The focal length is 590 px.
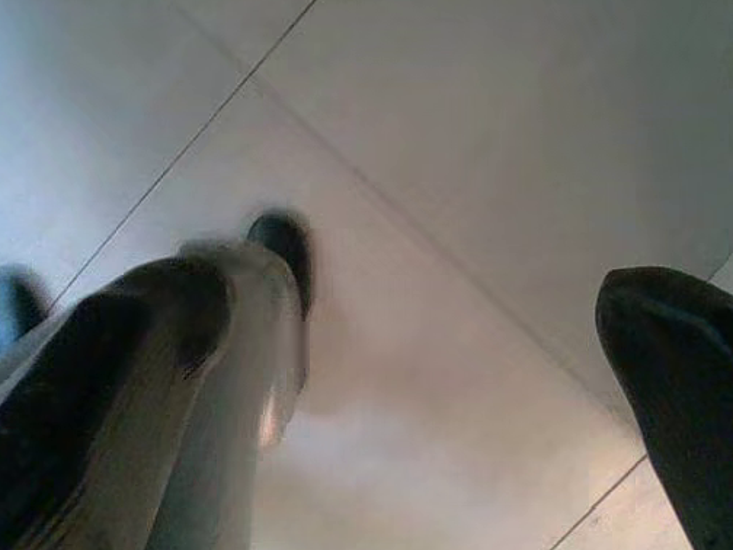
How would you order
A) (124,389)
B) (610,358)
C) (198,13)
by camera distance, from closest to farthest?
1. (124,389)
2. (610,358)
3. (198,13)

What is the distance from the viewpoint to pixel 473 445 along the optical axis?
62.0 cm

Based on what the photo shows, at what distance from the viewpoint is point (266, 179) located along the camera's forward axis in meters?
0.565

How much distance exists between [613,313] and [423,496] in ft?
1.879

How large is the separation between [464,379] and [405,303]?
0.334 ft

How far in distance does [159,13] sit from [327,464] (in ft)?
1.546

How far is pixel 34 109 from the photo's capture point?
55.3cm

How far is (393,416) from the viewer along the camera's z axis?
61.2 cm

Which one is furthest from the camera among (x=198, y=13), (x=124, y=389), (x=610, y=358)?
(x=198, y=13)

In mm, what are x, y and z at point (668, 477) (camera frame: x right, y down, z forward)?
(42, 28, 85)

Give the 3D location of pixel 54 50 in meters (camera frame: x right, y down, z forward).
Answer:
(-0.294, -0.211, 0.538)

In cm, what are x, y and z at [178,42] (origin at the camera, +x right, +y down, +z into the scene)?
(-17.7, -21.8, 54.0)

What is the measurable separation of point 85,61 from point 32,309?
10.36 inches

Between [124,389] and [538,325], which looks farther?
[538,325]

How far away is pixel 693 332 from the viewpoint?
76mm

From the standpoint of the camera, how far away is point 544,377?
604mm

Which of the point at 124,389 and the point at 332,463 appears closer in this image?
the point at 124,389

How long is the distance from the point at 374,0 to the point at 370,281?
0.264 metres

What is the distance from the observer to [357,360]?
59.9 centimetres

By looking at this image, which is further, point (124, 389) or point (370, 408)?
point (370, 408)

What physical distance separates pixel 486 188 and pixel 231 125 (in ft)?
0.822

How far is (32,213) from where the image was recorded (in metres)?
0.571

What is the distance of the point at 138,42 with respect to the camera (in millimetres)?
538
